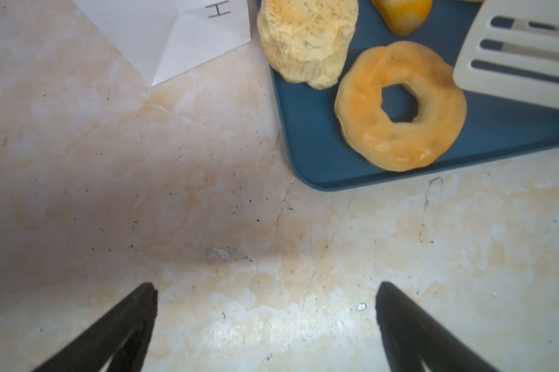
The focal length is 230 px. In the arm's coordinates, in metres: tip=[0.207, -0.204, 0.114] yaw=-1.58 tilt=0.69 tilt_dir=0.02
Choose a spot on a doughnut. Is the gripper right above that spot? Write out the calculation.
Doughnut: pixel (399, 146)
Where the gripper would land: (266, 258)
Gap right in the picture ≈ 0.108 m
Gap up in the picture ≈ 0.083 m
Picture right, in the arm's axes = (cos(yaw), sin(yaw)) = (cos(-1.58), sin(-1.58)) = (-0.009, -1.000)
Picture up, in the arm's axes = (-sin(yaw), cos(yaw)) = (1.000, -0.009)
Move = gap right · picture right + gap up · picture up = 0.108 · (-0.009, -1.000) + 0.083 · (1.000, -0.009) = (0.082, -0.109) m
New position = tip + move = (0.207, -0.204) + (0.082, -0.109) = (0.289, -0.313) m
Distance to move = √(0.082² + (-0.109)²) = 0.136 m
Lined up (within 0.02 m)? 0.136 ≥ 0.02, so no
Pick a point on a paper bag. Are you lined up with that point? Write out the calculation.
Paper bag: pixel (171, 16)
Where the gripper would land: (266, 258)
Gap right in the picture ≈ -0.070 m
Gap up in the picture ≈ 0.170 m
Picture right, in the arm's axes = (cos(yaw), sin(yaw)) = (cos(-1.58), sin(-1.58)) = (-0.009, -1.000)
Picture up, in the arm's axes = (-sin(yaw), cos(yaw)) = (1.000, -0.009)
Move = gap right · picture right + gap up · picture up = -0.070 · (-0.009, -1.000) + 0.170 · (1.000, -0.009) = (0.171, 0.068) m
New position = tip + move = (0.207, -0.204) + (0.171, 0.068) = (0.378, -0.136) m
Distance to move = √(0.171² + 0.068²) = 0.184 m
Lined up (within 0.02 m)? 0.184 ≥ 0.02, so no
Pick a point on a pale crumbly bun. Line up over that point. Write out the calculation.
Pale crumbly bun: pixel (306, 19)
Where the gripper would land: (266, 258)
Gap right in the picture ≈ 0.033 m
Gap up in the picture ≈ 0.173 m
Picture right, in the arm's axes = (cos(yaw), sin(yaw)) = (cos(-1.58), sin(-1.58)) = (-0.009, -1.000)
Picture up, in the arm's axes = (-sin(yaw), cos(yaw)) = (1.000, -0.009)
Move = gap right · picture right + gap up · picture up = 0.033 · (-0.009, -1.000) + 0.173 · (1.000, -0.009) = (0.173, -0.035) m
New position = tip + move = (0.207, -0.204) + (0.173, -0.035) = (0.380, -0.239) m
Distance to move = √(0.173² + (-0.035)²) = 0.177 m
Lined up already (within 0.02 m)? 0.177 ≥ 0.02, so no
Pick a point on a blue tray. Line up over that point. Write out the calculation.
Blue tray: pixel (509, 128)
Where the gripper would land: (266, 258)
Gap right in the picture ≈ 0.225 m
Gap up in the picture ≈ 0.106 m
Picture right, in the arm's axes = (cos(yaw), sin(yaw)) = (cos(-1.58), sin(-1.58)) = (-0.009, -1.000)
Picture up, in the arm's axes = (-sin(yaw), cos(yaw)) = (1.000, -0.009)
Move = gap right · picture right + gap up · picture up = 0.225 · (-0.009, -1.000) + 0.106 · (1.000, -0.009) = (0.104, -0.226) m
New position = tip + move = (0.207, -0.204) + (0.104, -0.226) = (0.311, -0.430) m
Distance to move = √(0.104² + (-0.226)²) = 0.249 m
Lined up already (within 0.02 m)? 0.249 ≥ 0.02, so no
